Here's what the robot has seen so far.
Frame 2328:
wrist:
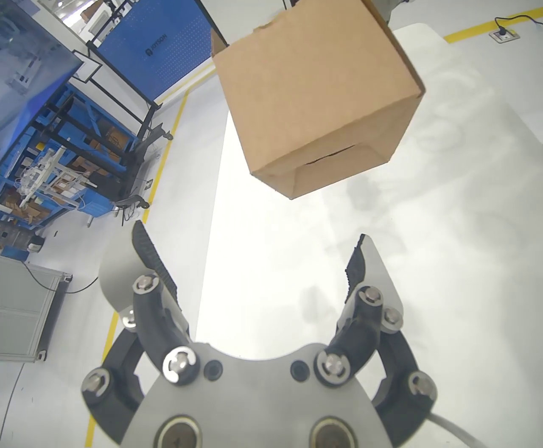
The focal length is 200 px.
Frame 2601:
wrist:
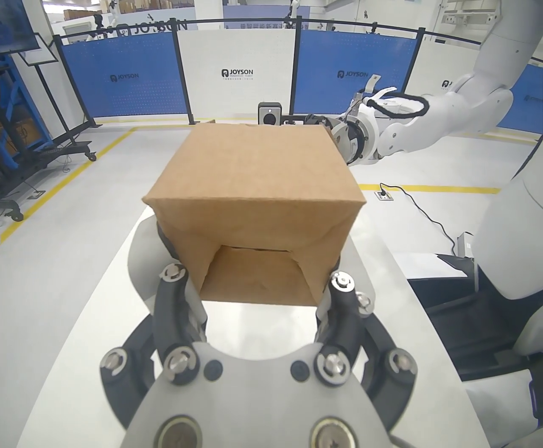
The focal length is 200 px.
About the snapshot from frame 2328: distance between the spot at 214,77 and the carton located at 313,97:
325.5 cm
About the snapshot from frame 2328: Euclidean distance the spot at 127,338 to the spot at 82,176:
276.0 cm
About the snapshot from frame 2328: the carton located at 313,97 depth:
9.2 cm
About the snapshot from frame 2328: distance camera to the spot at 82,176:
205.8 cm
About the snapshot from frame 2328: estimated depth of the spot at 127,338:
7.9 cm
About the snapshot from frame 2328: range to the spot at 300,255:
35.5 cm
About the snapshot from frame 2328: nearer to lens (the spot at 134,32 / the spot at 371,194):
the spot at 371,194
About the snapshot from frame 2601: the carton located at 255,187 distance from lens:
7.6 cm
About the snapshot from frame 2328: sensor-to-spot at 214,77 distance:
262.4 cm
